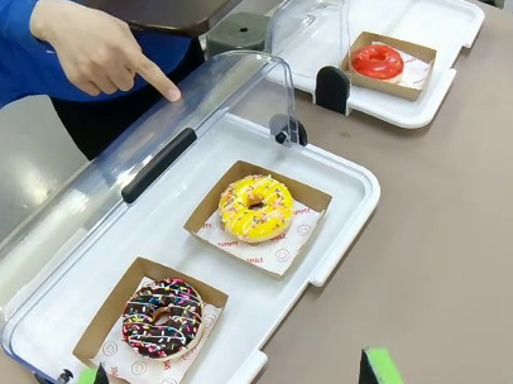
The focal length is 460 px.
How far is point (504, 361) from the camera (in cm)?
43.1
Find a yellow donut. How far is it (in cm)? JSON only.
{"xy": [257, 206], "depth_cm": 58.4}
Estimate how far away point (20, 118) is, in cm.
236.9
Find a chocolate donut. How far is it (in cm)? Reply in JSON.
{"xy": [163, 311], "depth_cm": 49.9}
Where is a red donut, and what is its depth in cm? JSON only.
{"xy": [374, 61], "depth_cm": 68.5}
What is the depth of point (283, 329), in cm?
50.3
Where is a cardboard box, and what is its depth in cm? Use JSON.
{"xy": [422, 52], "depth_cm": 70.3}
